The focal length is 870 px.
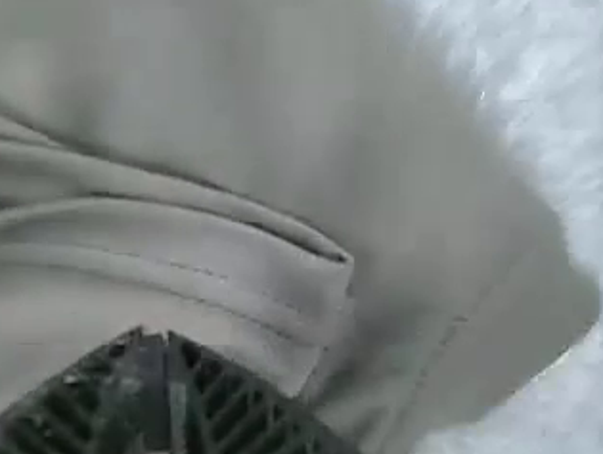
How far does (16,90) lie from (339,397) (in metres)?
0.10

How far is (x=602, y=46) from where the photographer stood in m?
0.20

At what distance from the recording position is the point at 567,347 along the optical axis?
21.2 cm

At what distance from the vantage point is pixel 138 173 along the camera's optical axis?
0.17 m

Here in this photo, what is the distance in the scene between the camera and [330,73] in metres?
0.18

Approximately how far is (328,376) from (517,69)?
79mm

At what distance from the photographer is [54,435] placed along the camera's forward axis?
0.340 ft

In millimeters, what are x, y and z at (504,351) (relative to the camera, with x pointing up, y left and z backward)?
(-29, -47, -209)

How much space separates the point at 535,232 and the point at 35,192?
0.11 m

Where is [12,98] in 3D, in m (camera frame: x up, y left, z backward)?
(0.025, 0.057, -0.167)

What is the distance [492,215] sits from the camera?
0.655 feet

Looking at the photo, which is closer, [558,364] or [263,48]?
[263,48]

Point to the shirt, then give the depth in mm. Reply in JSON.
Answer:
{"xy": [4, 81], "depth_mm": 166}

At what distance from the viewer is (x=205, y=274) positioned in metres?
0.18

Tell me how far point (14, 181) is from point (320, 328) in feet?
0.24

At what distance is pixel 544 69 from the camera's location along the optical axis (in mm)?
193

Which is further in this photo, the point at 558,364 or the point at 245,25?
the point at 558,364
